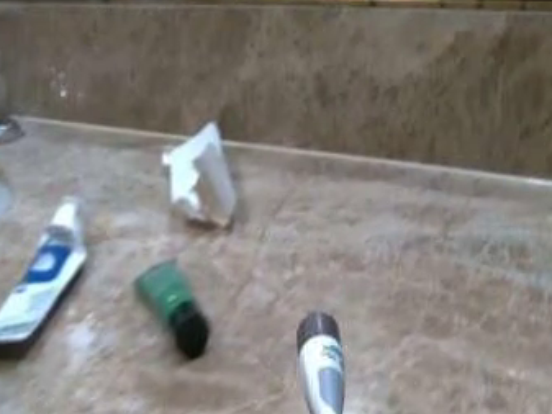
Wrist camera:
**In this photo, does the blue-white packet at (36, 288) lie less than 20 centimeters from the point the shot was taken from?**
no

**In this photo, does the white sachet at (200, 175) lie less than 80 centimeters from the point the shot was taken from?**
yes

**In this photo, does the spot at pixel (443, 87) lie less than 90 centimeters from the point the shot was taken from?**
yes

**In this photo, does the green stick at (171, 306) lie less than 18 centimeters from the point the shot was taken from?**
no

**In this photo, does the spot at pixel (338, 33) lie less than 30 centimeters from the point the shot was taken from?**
no

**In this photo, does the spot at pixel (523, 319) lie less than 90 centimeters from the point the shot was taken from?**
yes

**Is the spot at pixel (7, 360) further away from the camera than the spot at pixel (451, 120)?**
no

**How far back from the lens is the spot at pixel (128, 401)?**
33.0 centimeters

